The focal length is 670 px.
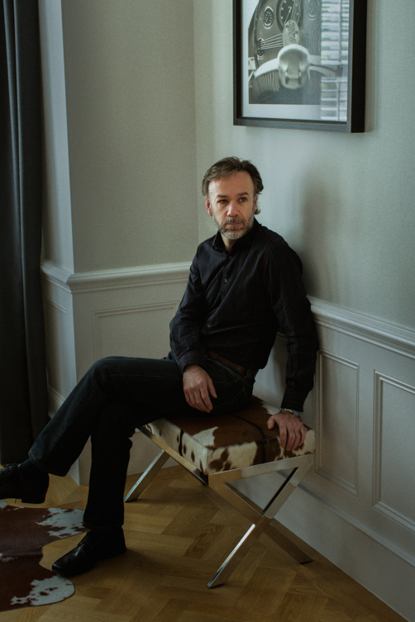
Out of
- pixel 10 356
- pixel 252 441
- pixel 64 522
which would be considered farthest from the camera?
pixel 10 356

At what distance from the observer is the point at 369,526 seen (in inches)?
82.9

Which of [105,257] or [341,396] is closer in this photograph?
[341,396]

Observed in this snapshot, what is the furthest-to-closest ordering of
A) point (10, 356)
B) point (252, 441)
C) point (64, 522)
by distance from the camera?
1. point (10, 356)
2. point (64, 522)
3. point (252, 441)

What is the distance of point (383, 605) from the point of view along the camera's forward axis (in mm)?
2049

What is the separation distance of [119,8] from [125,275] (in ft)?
3.48

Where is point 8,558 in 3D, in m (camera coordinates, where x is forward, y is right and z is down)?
(2.33, -0.70, 0.87)

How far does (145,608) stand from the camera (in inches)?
81.6

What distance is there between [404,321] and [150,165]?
140 cm

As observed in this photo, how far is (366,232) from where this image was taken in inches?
77.7

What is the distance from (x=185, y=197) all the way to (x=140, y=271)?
1.26 ft

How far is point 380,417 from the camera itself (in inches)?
79.0

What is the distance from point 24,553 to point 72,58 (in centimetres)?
186

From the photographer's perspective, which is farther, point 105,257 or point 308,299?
point 105,257

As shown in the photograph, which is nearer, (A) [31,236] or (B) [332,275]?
(B) [332,275]

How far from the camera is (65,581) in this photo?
2.21 meters

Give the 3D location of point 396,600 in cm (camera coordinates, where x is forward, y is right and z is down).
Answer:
(202, 57, 88)

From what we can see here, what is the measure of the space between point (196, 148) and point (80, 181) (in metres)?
0.54

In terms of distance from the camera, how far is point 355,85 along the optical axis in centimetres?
188

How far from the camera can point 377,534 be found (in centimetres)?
207

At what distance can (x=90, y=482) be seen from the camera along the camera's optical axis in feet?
7.48

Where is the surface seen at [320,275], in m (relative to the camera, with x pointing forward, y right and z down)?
(2.22, 0.38, -0.12)

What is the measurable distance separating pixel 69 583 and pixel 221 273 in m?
1.17
